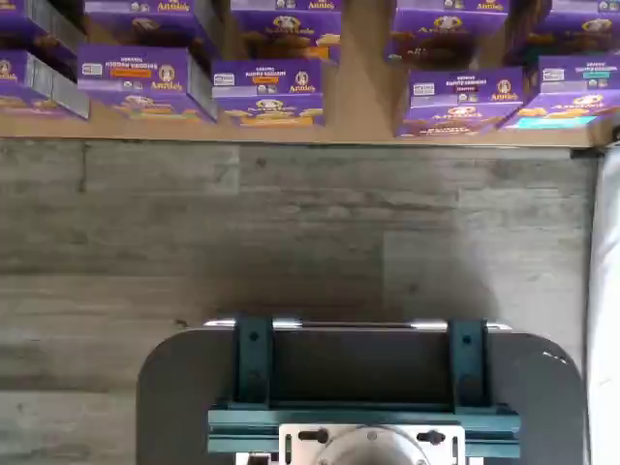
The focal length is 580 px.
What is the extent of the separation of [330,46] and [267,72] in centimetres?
15.4

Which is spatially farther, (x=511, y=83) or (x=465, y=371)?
(x=511, y=83)

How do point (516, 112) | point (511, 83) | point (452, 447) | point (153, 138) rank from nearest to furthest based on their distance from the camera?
1. point (452, 447)
2. point (511, 83)
3. point (516, 112)
4. point (153, 138)

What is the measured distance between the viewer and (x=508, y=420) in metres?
0.599

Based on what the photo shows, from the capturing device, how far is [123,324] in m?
1.011

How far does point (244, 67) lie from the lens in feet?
2.378

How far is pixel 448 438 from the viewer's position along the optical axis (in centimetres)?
58.9

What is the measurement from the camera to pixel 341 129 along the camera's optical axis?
92.2 centimetres

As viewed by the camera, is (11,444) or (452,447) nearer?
(452,447)

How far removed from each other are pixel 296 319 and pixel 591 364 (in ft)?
1.615

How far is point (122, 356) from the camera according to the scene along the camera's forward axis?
1.012m

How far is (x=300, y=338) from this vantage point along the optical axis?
2.202 feet

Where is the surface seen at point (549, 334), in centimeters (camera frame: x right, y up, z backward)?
(38.8, -15.3, -98.4)

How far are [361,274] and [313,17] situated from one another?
0.431 metres

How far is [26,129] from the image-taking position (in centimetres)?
95.4

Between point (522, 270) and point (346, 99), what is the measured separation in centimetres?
40.9

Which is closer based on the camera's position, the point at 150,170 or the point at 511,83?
the point at 511,83

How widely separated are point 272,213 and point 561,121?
0.472m

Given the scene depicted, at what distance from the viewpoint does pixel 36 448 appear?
1.019 meters

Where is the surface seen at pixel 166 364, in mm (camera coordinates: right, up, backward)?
(-175, -140, -675)

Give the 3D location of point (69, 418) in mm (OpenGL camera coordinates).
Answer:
(-430, -302, -1016)

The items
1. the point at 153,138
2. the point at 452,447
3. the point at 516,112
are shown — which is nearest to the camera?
the point at 452,447

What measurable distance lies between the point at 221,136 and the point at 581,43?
537 mm
